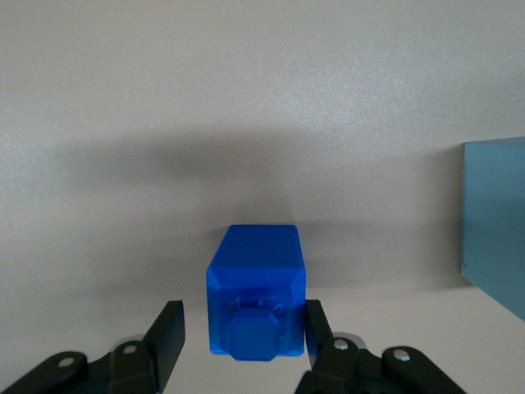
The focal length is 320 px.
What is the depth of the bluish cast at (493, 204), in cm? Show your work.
Physical span ≈ 8.9 cm
Edge pixels: (493, 140), (493, 297)
Span in the image = 297 − 140 = 157 px
Distance from the camera = focal length × physical span ÷ span in the image = 320 × 8.9 ÷ 157 = 18.1 cm
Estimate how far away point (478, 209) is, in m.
0.185
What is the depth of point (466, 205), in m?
0.199
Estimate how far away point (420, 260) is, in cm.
21.4
